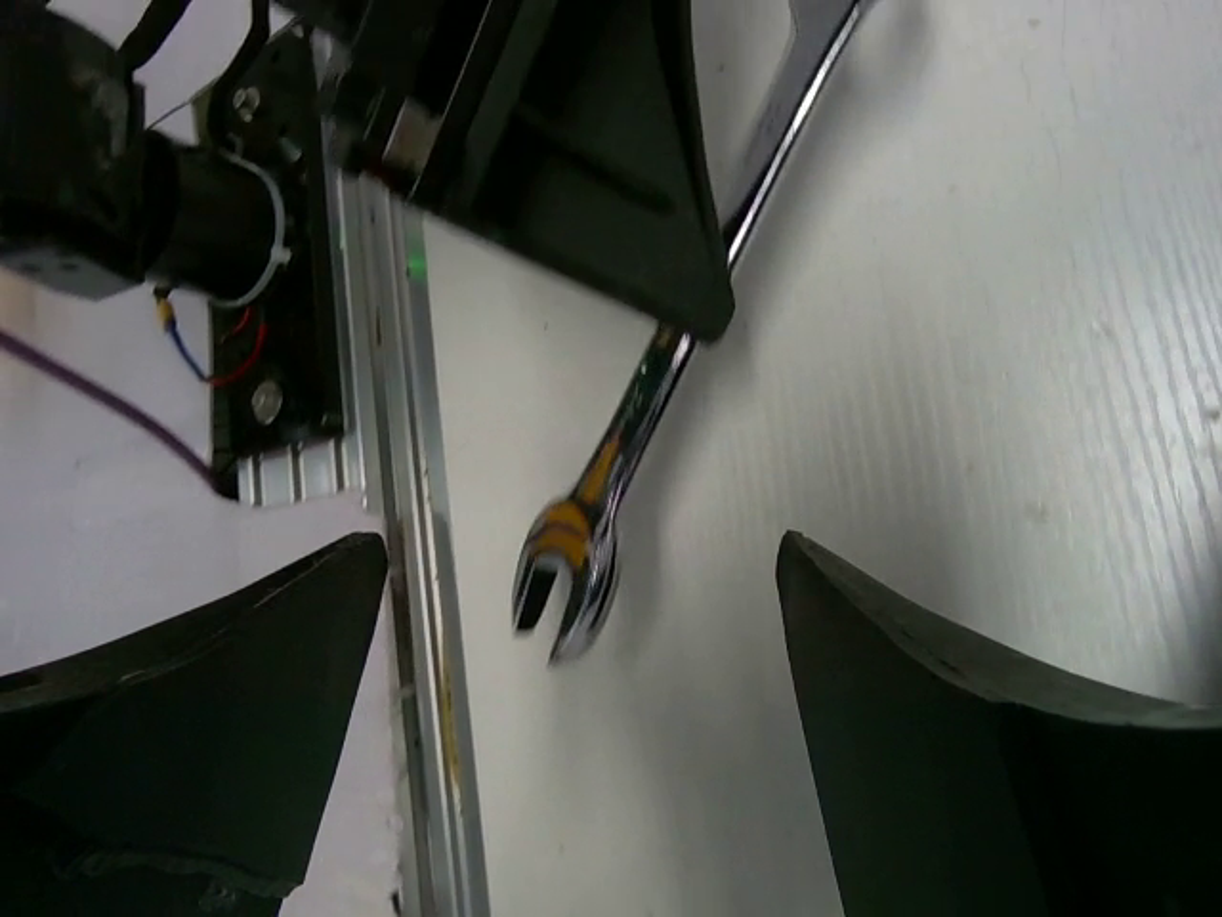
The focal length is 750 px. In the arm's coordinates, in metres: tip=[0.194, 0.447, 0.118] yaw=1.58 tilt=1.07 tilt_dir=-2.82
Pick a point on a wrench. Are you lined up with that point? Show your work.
Wrench: pixel (569, 539)
Going straight down, the gripper lands at: (748, 552)
Gap right in the picture ≈ -0.035 m
Gap up in the picture ≈ 0.003 m
Picture right, in the arm's axes = (cos(yaw), sin(yaw)) = (cos(1.58), sin(1.58)) = (-0.009, 1.000)
Picture up, in the arm's axes = (-sin(yaw), cos(yaw)) = (-1.000, -0.009)
Move = gap right * picture right + gap up * picture up = -0.035 * (-0.009, 1.000) + 0.003 * (-1.000, -0.009) = (-0.003, -0.035) m
Goal = tip + move = (0.194, 0.447) + (-0.003, -0.035) = (0.191, 0.412) m
Length of the move = sqrt((-0.003)^2 + (-0.035)^2) = 0.035 m
Lined up (within 0.02 m)? 0.035 >= 0.02, so no
